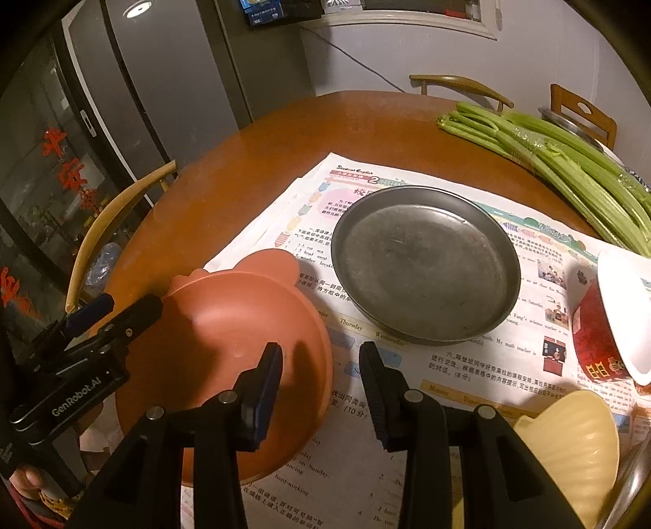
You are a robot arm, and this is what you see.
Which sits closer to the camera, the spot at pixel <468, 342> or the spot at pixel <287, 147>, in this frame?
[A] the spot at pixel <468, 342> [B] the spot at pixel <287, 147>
A
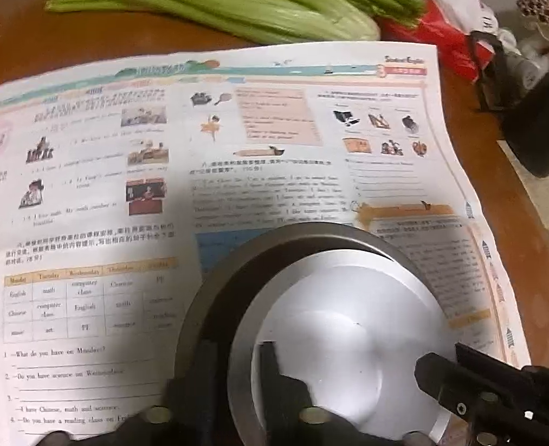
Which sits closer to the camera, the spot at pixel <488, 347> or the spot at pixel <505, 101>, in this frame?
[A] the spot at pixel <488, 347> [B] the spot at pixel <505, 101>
A
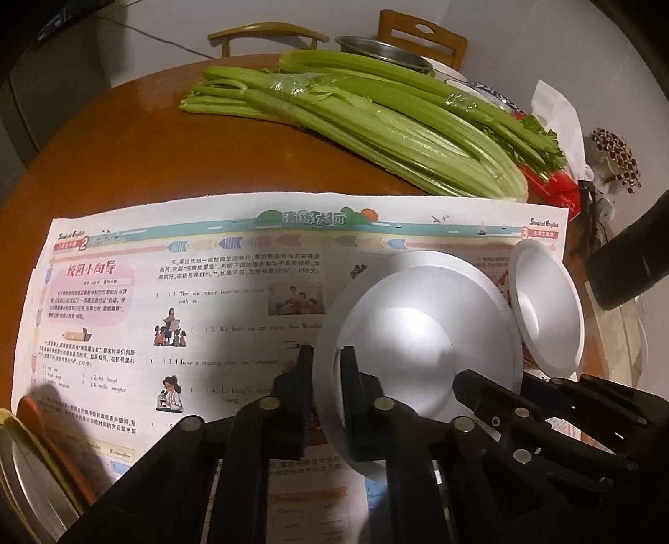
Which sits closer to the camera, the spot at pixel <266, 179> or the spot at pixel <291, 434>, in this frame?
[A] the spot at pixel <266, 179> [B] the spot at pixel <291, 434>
B
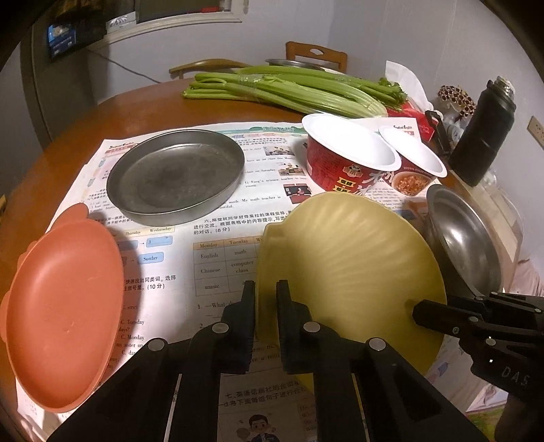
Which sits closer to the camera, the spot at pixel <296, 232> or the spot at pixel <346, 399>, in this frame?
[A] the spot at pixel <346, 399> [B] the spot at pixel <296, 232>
A
